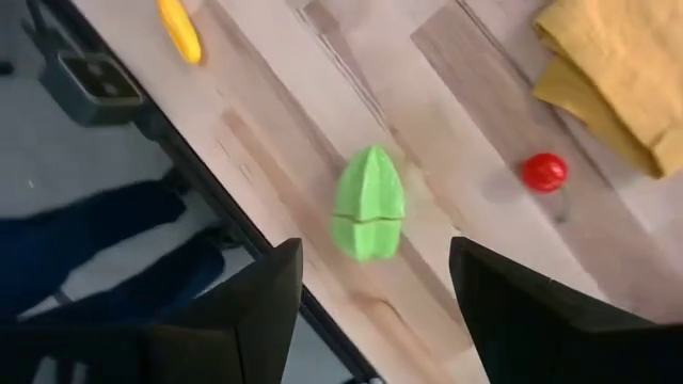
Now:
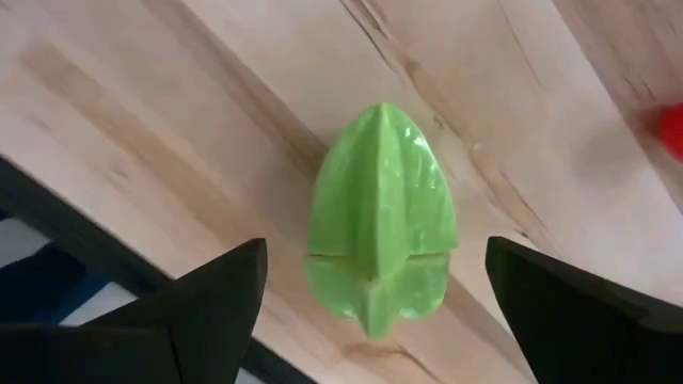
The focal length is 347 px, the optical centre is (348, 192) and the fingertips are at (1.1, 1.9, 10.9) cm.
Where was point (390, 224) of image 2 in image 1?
[368, 199]
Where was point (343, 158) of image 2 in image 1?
[352, 166]
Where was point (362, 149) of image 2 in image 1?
[360, 165]
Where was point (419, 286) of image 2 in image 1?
[383, 235]
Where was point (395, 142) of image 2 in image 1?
[376, 161]
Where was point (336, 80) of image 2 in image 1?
[357, 134]
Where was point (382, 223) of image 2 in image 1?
[364, 198]
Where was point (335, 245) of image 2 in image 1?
[344, 209]
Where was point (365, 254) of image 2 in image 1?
[357, 209]
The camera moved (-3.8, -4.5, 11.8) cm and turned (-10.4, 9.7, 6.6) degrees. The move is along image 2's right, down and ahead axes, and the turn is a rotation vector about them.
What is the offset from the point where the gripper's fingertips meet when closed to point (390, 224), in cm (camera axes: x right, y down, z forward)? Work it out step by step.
In image 1: (368, 199)
Lens distortion: small
With the camera's turn undone = (368, 199) rotated by (10.4, -9.7, -6.6) degrees = (306, 136)
Parallax in y = 136 - 224 = -88 px
Pixels from centre = 136 - 192 = -56 px
Depth = (focal length * move down - pixels from centre * move ahead) / parallax = (347 * (-4.5) - (-56) * 11.8) / (-88) = (-1561.5 - (-660.8)) / (-88) = -900.7 / (-88) = 10.2 cm
Right of the camera = (x - centre x) * depth / focal length = (390 - 348) * 10.2 / 347 = 1.2 cm
Down from the camera = (y - centre y) * depth / focal length = (224 - 192) * 10.2 / 347 = 0.9 cm
From the fingertips = (right, down, depth) - fingertips = (1.2, 0.9, 10.2) - (1.1, 1.9, 10.9) = (0.1, -1.0, -0.7) cm
Would the fingertips close on that exact spot? maybe
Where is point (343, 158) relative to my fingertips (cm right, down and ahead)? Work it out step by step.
In image 1: (352, 166)
Lens distortion: small
With the camera's turn undone = (352, 166) rotated by (10.4, -9.7, -6.6) degrees = (285, 103)
Parallax in x = 285 - 343 = -58 px
Pixels from centre = 285 - 348 = -63 px
Depth = (focal length * move right - pixels from centre * move ahead) / parallax = (347 * (-3.8) - (-63) * 11.8) / (-58) = (-1318.6 - (-743.4)) / (-58) = -575.2 / (-58) = 9.9 cm
Right of the camera = (x - centre x) * depth / focal length = (343 - 348) * 9.9 / 347 = -0.1 cm
Down from the camera = (y - centre y) * depth / focal length = (158 - 192) * 9.9 / 347 = -1.0 cm
From the fingertips = (right, down, depth) - fingertips = (-0.1, -1.0, 9.9) - (1.1, 1.9, 10.9) = (-1.2, -2.9, -1.0) cm
Would the fingertips close on that exact spot? no
